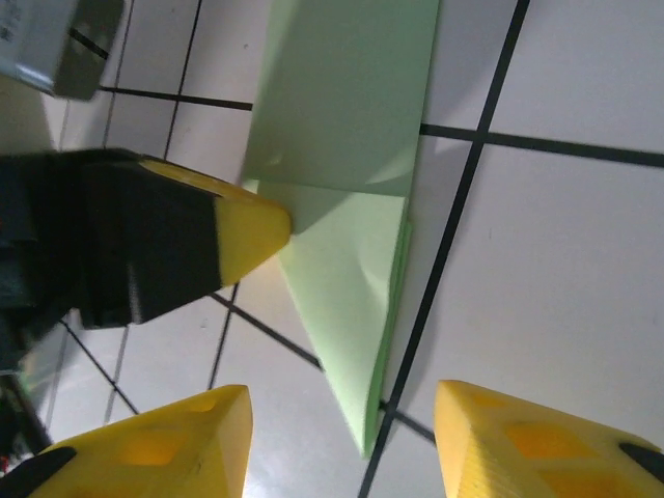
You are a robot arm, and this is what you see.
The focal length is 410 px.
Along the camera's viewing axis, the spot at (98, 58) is 14.9cm out.
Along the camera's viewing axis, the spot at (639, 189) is 10.7cm out.
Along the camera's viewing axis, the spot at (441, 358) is 13.8cm out.
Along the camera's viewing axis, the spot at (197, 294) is 15.3cm out.
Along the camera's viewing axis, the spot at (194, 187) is 14.7cm out.
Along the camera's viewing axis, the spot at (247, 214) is 15.5cm out.
